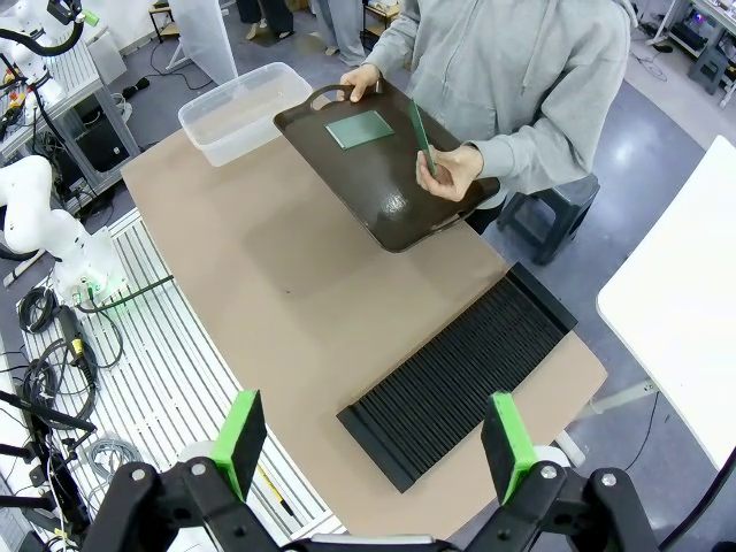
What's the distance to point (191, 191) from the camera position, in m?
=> approx. 0.941 m
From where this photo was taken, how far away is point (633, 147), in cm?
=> approx. 218.5 cm
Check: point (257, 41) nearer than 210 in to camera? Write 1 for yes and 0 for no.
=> 1
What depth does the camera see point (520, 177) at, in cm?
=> approx. 70.2 cm
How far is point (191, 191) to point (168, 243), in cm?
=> approx. 15.0 cm
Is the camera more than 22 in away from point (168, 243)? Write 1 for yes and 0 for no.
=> 1
